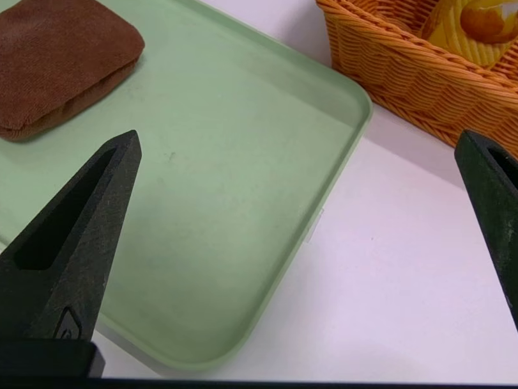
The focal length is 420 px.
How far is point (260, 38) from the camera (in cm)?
38.0
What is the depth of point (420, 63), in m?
0.287
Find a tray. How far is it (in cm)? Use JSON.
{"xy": [232, 139], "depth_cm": 31.2}
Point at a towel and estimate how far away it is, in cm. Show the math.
Pixel: (34, 59)
Edges: (3, 11), (68, 119)
Apparent span = √((68 - 3)² + (119 - 11)²) = 126 px
Real span ≈ 8.4 cm
Distance = focal length · real span / apparent span = 420 · 8.4 / 126 = 28.0 cm
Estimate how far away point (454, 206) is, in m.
0.317
